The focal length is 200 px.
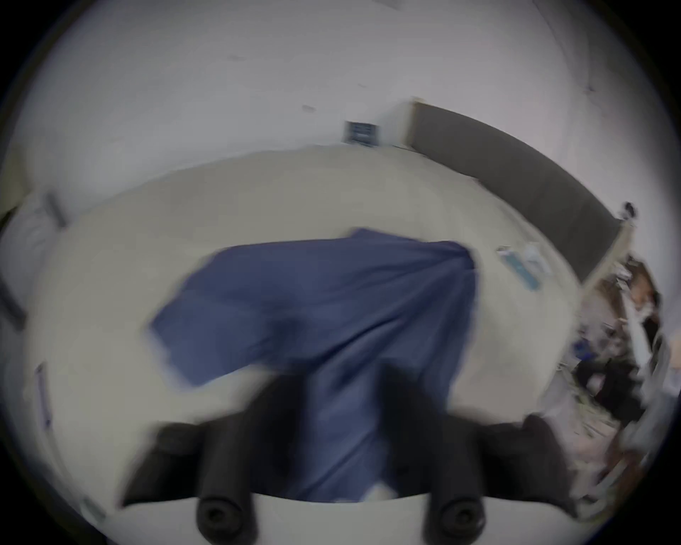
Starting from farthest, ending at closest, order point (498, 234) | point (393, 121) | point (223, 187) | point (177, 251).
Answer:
point (393, 121)
point (223, 187)
point (498, 234)
point (177, 251)

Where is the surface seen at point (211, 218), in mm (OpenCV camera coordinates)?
(-310, -132, 410)

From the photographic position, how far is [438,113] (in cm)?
83.6

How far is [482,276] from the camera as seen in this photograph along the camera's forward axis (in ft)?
1.099

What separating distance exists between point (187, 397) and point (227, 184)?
1.975 ft

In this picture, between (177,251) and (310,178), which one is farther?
(310,178)

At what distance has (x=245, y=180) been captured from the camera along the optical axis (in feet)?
1.821

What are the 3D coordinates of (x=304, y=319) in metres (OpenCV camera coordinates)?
(-0.042, 0.052, 0.225)

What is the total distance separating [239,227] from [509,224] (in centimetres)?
74.9

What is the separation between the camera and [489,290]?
0.313 metres

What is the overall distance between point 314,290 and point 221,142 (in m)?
0.971

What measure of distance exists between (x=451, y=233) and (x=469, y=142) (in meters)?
0.768

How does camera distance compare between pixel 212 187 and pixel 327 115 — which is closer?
pixel 212 187

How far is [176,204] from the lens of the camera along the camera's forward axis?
472mm

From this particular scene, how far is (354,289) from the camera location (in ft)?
0.818

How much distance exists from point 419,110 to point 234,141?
3.384ft

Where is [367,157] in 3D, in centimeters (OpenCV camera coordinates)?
(11.1, -47.2, 73.1)

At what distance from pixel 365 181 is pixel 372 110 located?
0.660 metres

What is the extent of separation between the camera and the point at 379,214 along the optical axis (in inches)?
17.30

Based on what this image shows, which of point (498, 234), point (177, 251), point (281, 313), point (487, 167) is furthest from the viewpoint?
point (487, 167)

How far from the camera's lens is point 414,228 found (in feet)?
1.358

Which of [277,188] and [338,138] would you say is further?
[338,138]

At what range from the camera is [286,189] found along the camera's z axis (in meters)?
0.503
